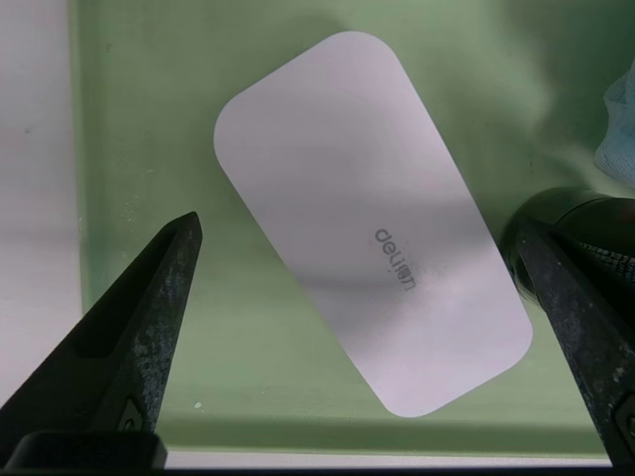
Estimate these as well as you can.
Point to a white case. (358, 219)
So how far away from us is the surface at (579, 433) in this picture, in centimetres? 19.3
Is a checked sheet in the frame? nope
